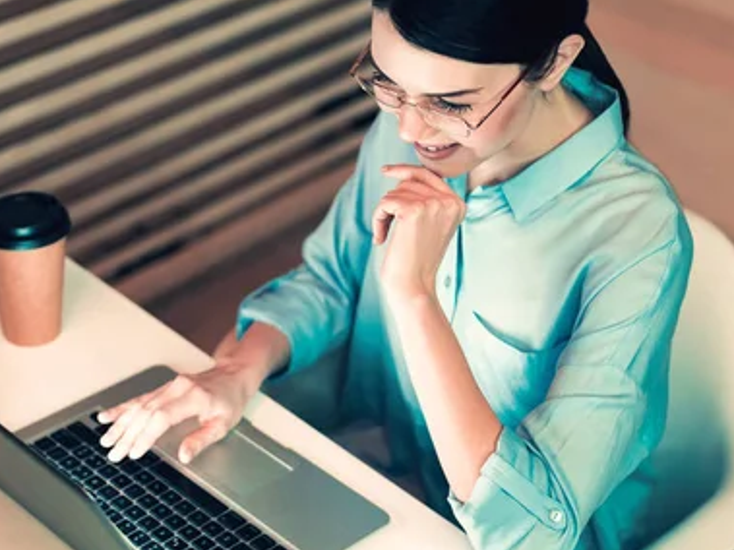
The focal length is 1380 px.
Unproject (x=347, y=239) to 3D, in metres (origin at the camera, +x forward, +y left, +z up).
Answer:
(1.73, 0.02, 0.04)

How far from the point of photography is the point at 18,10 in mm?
2341

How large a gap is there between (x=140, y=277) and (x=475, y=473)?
167cm

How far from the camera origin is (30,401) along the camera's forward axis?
149 centimetres

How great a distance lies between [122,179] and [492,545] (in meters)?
1.63

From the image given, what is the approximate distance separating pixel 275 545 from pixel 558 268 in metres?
0.43

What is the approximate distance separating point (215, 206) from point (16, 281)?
1.47 meters

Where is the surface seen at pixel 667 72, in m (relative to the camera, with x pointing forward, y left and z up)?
(3.42, -0.74, 0.50)

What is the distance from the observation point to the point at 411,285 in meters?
1.34

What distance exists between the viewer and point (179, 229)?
2.90m

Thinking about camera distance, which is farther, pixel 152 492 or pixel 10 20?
pixel 10 20

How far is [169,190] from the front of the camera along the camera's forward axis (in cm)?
283

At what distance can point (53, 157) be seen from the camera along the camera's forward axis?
256 centimetres

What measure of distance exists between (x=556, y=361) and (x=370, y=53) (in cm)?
39

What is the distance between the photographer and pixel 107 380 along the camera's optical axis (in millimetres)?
1538

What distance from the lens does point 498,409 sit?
1589 millimetres

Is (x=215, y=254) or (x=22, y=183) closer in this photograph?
(x=22, y=183)

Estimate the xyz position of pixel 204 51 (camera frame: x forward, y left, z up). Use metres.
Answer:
(2.74, 0.33, 0.45)

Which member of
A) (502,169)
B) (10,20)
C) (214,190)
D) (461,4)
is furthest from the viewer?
(214,190)

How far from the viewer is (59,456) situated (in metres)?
1.41

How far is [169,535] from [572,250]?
20.4 inches

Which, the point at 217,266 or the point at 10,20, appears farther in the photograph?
the point at 217,266

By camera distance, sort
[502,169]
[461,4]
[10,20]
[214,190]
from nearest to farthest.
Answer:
[461,4] < [502,169] < [10,20] < [214,190]
